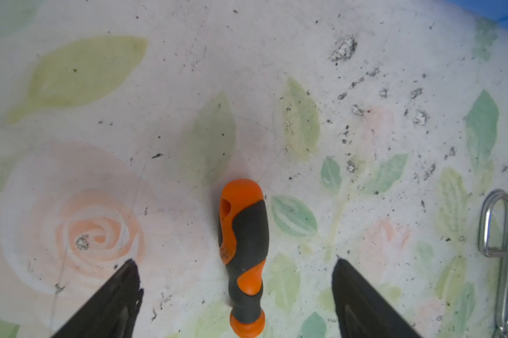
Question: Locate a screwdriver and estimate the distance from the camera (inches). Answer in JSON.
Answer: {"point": [244, 247], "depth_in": 4.6}

